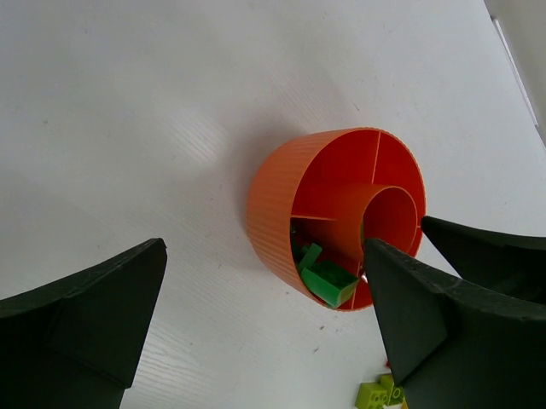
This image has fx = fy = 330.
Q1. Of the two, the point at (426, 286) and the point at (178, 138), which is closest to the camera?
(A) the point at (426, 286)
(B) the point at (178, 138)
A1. A

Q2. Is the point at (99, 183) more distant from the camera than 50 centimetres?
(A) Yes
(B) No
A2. B

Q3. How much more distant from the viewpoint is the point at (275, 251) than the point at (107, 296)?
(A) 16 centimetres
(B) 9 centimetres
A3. A

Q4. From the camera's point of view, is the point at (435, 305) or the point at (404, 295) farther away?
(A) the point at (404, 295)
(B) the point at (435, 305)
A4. A

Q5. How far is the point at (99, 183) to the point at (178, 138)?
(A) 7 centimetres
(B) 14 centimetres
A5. A

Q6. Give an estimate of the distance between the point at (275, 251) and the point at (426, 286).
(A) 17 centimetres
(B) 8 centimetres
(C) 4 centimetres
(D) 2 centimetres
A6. A

